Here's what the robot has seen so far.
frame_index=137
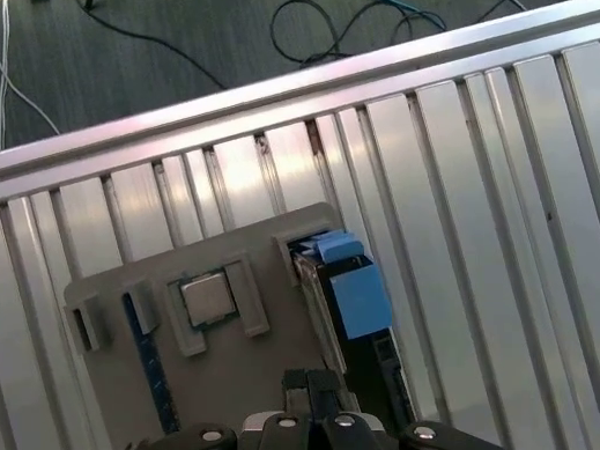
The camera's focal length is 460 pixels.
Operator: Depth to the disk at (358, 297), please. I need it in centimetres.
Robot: Depth: 18.9 cm.
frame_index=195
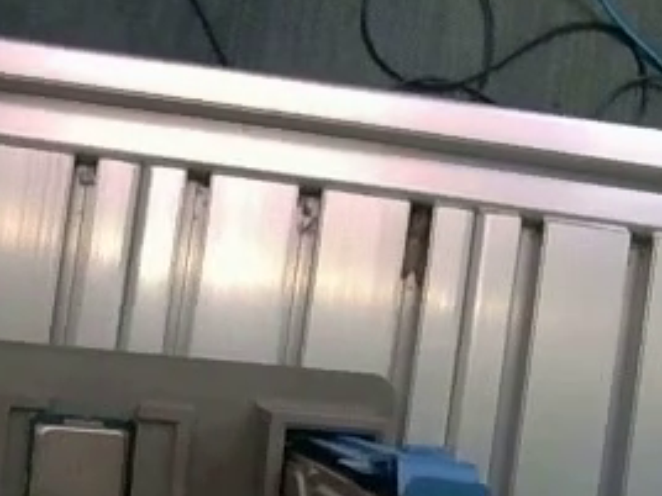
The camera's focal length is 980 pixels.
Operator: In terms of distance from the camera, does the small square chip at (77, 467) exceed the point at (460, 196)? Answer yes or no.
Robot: No.
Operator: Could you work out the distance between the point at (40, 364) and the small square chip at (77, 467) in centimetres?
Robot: They're about 3.8 cm apart.
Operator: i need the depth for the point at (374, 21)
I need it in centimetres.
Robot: Depth: 125.5 cm.
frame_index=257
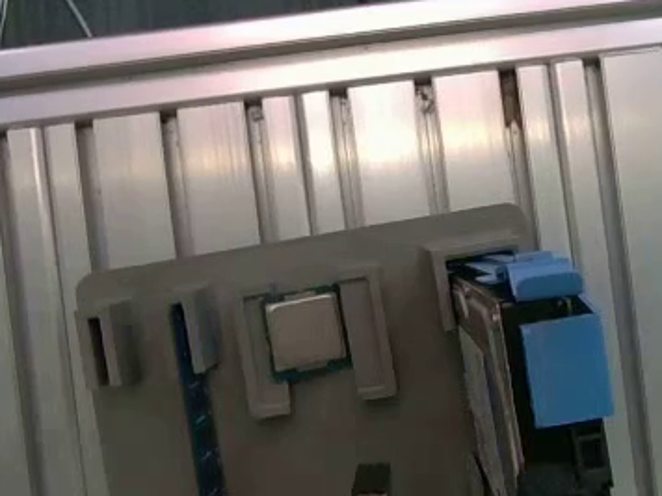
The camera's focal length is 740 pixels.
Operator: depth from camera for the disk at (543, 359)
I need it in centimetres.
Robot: 18.1 cm or so.
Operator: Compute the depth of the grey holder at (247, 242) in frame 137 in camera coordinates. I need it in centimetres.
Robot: 33.5 cm from the camera.
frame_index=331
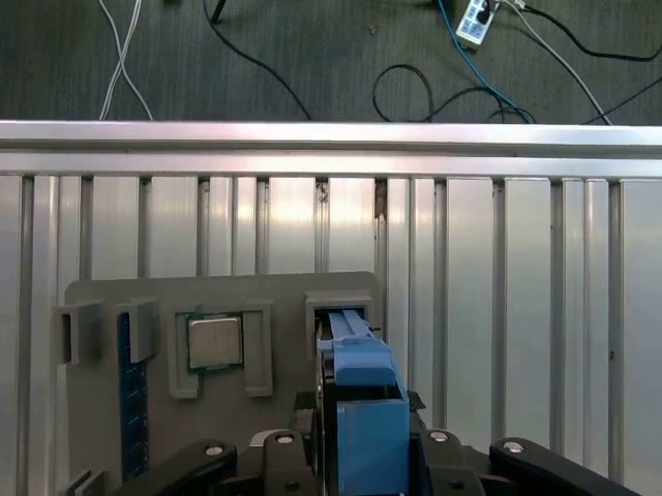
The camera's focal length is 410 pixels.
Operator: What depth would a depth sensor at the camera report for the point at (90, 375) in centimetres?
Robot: Roughly 26.5 cm from the viewpoint.
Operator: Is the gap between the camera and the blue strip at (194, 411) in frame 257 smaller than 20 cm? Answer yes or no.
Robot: No.
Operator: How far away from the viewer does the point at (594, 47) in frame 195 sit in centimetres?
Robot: Depth: 129.4 cm.
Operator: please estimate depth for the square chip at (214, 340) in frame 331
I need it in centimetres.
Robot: That's 25.7 cm.
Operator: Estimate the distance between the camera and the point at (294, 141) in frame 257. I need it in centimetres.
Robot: Depth: 34.8 cm.
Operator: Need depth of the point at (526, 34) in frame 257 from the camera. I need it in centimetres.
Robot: Close to 33.6 cm.
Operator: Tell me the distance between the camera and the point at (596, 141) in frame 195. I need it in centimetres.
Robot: Roughly 37.1 cm.
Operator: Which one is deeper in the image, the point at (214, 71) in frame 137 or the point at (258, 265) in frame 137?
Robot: That would be the point at (214, 71) in frame 137.
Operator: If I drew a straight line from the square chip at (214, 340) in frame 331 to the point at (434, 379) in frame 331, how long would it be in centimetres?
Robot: Somewhere around 14.8 cm.
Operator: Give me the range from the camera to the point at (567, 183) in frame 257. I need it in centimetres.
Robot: It's about 33.7 cm away.
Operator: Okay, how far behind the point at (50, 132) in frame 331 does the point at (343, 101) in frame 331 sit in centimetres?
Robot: Depth difference is 85.2 cm.
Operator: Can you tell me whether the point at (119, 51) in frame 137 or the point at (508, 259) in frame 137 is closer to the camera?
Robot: Looks like the point at (508, 259) in frame 137.
